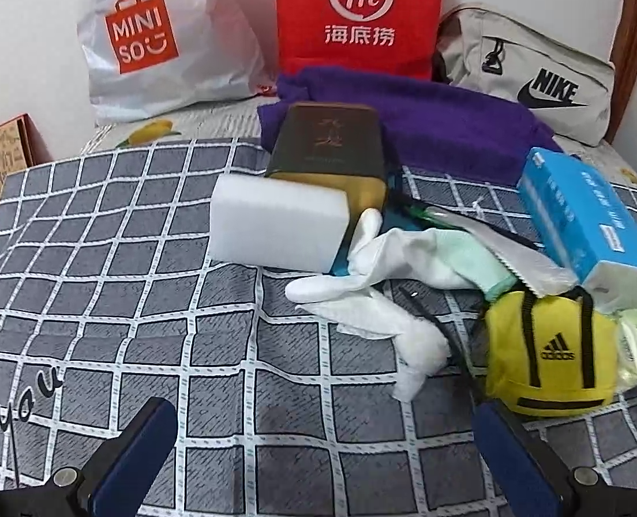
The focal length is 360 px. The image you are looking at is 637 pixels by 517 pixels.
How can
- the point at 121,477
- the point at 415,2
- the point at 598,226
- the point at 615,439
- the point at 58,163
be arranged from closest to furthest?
the point at 121,477 < the point at 615,439 < the point at 598,226 < the point at 58,163 < the point at 415,2

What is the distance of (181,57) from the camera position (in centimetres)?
36.3

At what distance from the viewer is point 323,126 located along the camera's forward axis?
10.21 inches

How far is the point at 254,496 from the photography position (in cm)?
13.5

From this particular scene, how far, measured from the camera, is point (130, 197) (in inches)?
11.54

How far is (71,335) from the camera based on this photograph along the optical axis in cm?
19.3

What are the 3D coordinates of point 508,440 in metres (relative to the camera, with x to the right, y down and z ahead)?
(0.052, 0.048, 0.077)

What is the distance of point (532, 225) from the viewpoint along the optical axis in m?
0.290

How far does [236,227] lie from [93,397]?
5.27 inches

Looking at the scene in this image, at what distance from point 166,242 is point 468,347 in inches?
8.95

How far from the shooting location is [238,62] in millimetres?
414

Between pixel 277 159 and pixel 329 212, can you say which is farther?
pixel 277 159

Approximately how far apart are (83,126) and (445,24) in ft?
2.313

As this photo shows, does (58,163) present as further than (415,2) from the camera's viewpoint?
No

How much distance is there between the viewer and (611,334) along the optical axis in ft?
0.555

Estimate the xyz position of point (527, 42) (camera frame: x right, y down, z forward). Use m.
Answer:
(0.317, -0.351, 0.407)

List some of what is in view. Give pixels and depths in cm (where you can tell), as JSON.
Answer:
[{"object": "grey Nike bag", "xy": [529, 72], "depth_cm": 41.9}, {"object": "dark box", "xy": [330, 147], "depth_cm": 23.6}, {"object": "white sponge block", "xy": [278, 228], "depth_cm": 21.0}, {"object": "Miniso bag", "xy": [160, 15]}, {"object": "purple towel", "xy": [425, 121], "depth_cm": 41.2}, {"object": "grey checked blanket", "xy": [194, 338], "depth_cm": 19.2}]

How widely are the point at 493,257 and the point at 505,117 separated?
35.6cm
